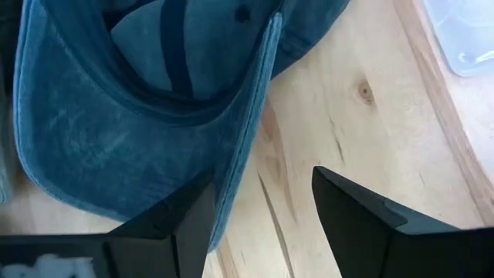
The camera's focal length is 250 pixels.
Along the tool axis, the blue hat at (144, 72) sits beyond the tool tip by 9.0 centimetres.
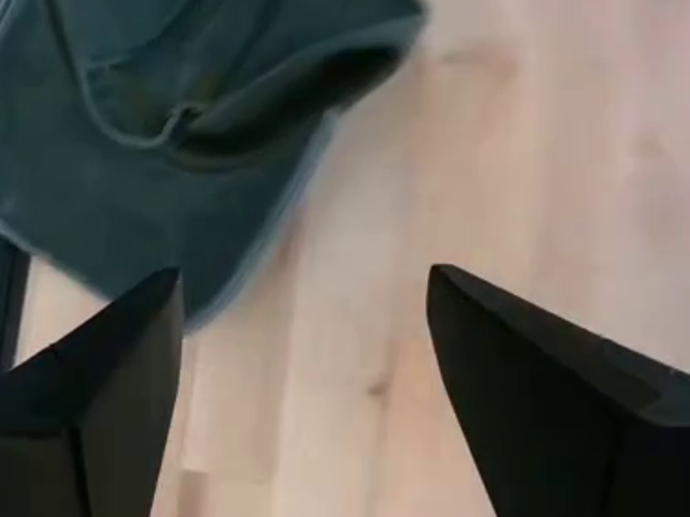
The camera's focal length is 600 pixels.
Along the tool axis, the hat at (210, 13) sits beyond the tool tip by 21.4 centimetres.
